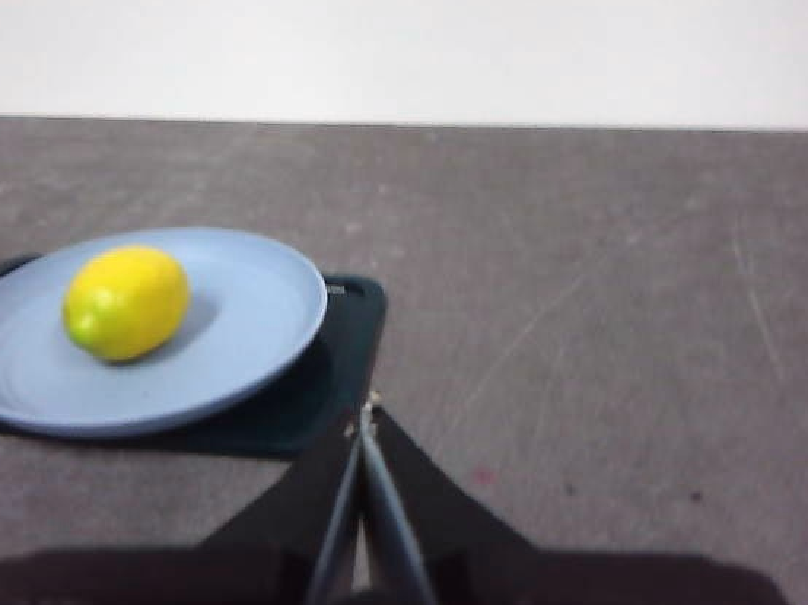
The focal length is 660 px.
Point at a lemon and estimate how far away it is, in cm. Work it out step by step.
Position in the image: (124, 305)
Opposite edges: (65, 329), (185, 275)
Size in the image = sqrt((185 - 65)^2 + (329 - 275)^2) = 132 px
Physical size ≈ 6.8 cm
Distance = focal length * physical size / size in the image = 660 * 6.8 / 132 = 34.0 cm
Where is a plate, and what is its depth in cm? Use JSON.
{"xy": [10, 359], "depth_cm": 35.3}
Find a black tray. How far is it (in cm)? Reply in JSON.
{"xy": [280, 420], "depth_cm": 31.8}
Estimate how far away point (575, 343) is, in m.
0.376
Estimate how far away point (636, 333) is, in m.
0.384
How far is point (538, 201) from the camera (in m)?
0.551
